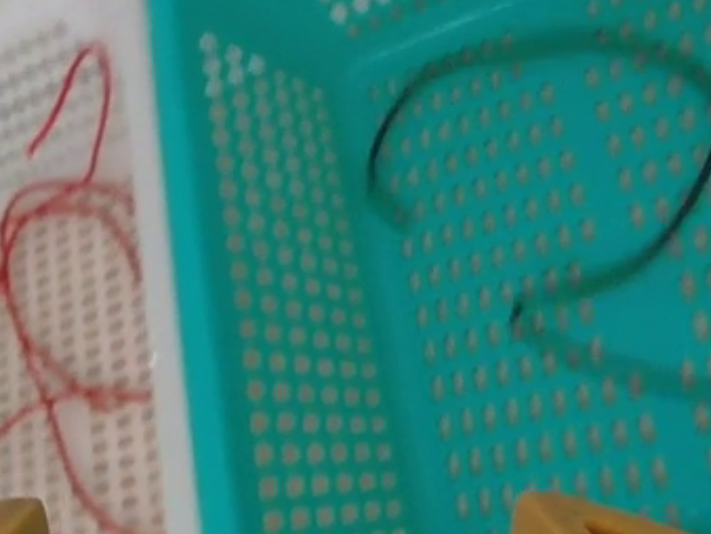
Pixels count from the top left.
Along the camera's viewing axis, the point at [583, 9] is 34.6 cm out.
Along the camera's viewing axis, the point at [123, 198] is 42.3 cm out.
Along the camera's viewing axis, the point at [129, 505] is 38.1 cm out.
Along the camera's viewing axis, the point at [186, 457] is 26.0 cm out.
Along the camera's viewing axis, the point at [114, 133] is 41.6 cm out.
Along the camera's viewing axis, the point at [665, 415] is 30.3 cm out.
